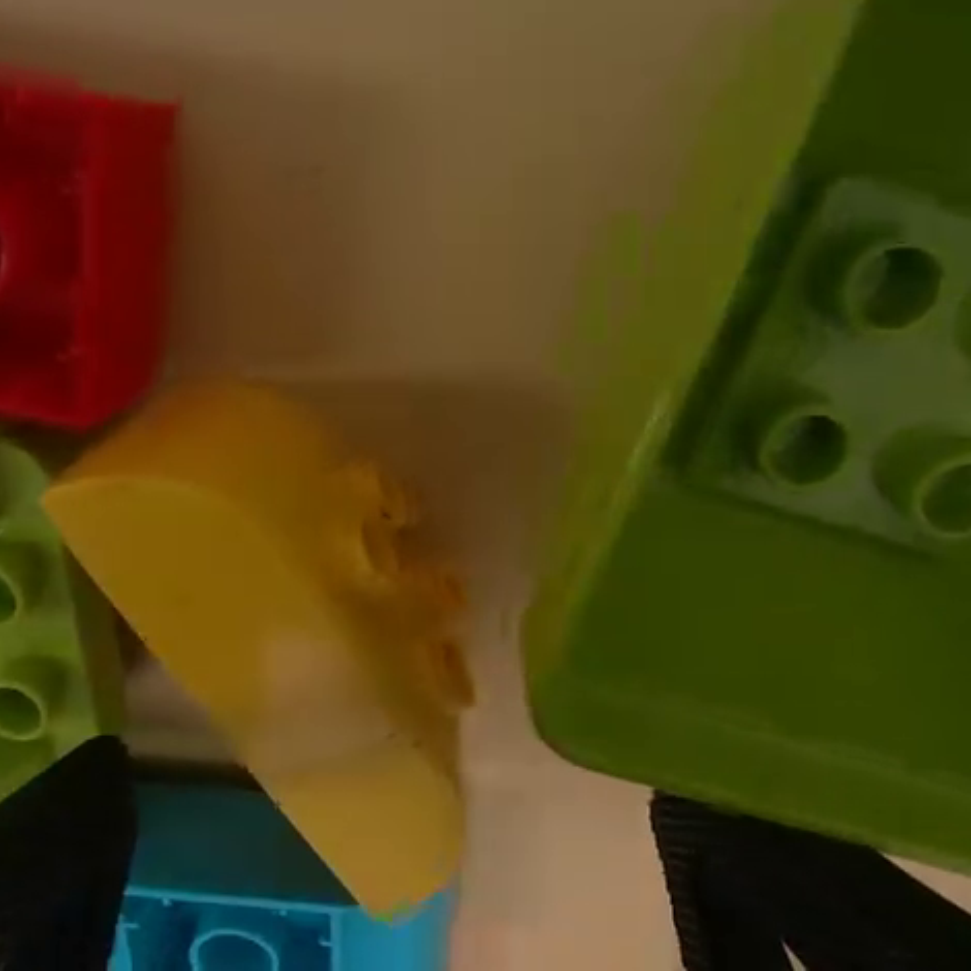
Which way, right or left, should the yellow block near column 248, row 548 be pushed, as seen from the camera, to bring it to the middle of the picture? right
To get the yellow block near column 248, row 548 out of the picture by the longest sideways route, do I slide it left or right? right
